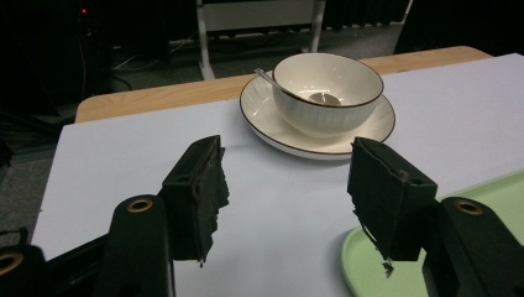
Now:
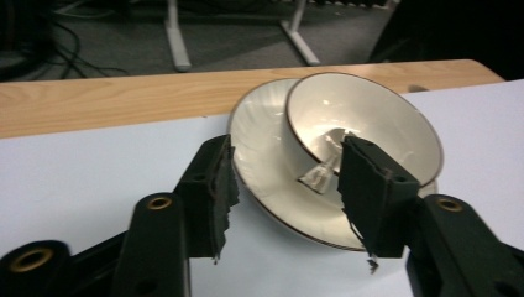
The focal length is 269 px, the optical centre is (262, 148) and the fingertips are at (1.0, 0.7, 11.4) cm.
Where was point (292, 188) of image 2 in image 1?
[291, 134]
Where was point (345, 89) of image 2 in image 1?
[320, 64]
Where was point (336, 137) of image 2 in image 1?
[318, 99]
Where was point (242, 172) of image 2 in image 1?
[254, 127]
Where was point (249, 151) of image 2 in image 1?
[257, 115]
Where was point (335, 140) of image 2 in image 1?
[317, 101]
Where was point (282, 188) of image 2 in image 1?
[285, 134]
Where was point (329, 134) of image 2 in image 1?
[311, 97]
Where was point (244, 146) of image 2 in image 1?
[253, 112]
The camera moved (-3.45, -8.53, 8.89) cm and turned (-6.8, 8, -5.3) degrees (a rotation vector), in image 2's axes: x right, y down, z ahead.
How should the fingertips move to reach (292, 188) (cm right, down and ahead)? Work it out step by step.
Match in image 1: (291, 134)
Lens distortion: small
Without the rotation = (291, 134) rotated by (6.8, -8, 5.3) degrees = (256, 103)
Parallax in y = 103 - 188 = -85 px
Pixels from centre = 103 - 148 = -45 px
Depth = (focal length × move down - pixels from centre × move ahead) / parallax = (269 × (-8.53) - (-45) × 8.89) / (-85) = (-2294.57 - (-400.05)) / (-85) = -1894.52 / (-85) = 22.3 cm
Right of the camera = (x - centre x) × depth / focal length = (292 - 262) × 22.3 / 269 = 2.5 cm
Down from the camera = (y - centre y) × depth / focal length = (188 - 148) × 22.3 / 269 = 3.3 cm
Offset = (right, down, depth) - fingertips = (2.5, 3.3, 22.3) - (1.0, 0.7, 11.4) = (1.5, 2.6, 10.9) cm
Would closing now pinch that exact spot? no
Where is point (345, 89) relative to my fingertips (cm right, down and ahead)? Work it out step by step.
Match in image 1: (320, 64)
Lens distortion: small
Without the rotation = (320, 64) rotated by (6.8, -8, 5.3) degrees = (292, 34)
Parallax in y = 34 - 89 = -55 px
Pixels from centre = 34 - 148 = -114 px
Depth = (focal length × move down - pixels from centre × move ahead) / parallax = (269 × (-8.53) - (-114) × 8.89) / (-55) = (-2294.57 - (-1013.46)) / (-55) = -1281.11 / (-55) = 23.3 cm
Right of the camera = (x - centre x) × depth / focal length = (345 - 262) × 23.3 / 269 = 7.2 cm
Down from the camera = (y - centre y) × depth / focal length = (89 - 148) × 23.3 / 269 = -5.1 cm
Offset = (right, down, depth) - fingertips = (7.2, -5.1, 23.3) - (1.0, 0.7, 11.4) = (6.2, -5.8, 11.9) cm
Would closing now pinch that exact spot? no
